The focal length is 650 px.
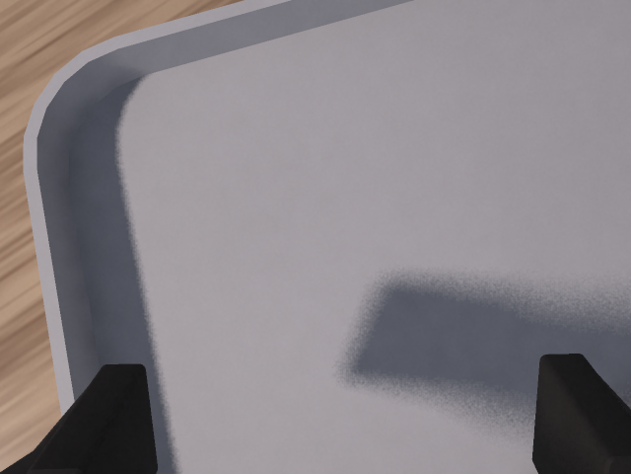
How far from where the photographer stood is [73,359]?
173 mm

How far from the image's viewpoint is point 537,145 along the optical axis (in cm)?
18.3

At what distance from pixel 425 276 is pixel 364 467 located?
0.05 meters

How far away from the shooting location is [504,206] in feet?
0.59

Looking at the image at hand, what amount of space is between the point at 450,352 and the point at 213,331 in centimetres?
6.7

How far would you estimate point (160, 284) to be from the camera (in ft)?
0.62

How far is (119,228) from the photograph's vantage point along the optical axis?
0.19m

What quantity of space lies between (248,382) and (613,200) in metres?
0.11

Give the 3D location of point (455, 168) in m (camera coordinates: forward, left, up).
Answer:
(0.185, -0.041, 0.020)

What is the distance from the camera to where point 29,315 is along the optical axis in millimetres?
196

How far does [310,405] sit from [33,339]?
0.09 m

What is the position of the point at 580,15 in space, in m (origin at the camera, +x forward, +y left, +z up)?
(0.189, -0.079, 0.066)

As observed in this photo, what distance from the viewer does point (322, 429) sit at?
6.93 inches

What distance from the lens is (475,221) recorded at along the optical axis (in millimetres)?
181
